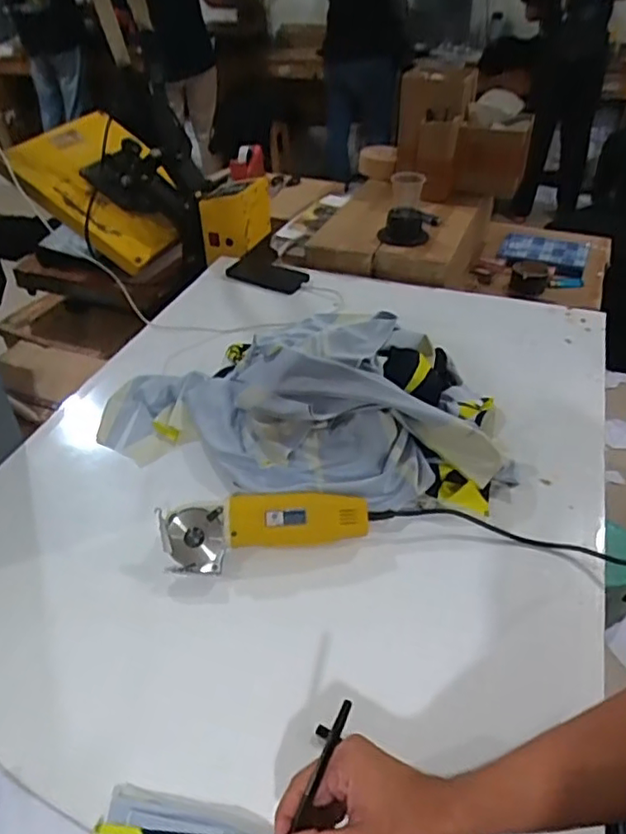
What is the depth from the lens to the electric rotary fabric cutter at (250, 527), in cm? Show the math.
Opposite edges: (162, 546), (367, 508)
Physical size across the line of sight ≈ 25.0 cm
Apparent size = sqrt((367 - 162)^2 + (546 - 508)^2) = 208 px
Focal length ≈ 620 px
Distance = focal length * physical size / apparent size = 620 * 25.0 / 208 = 74.5 cm
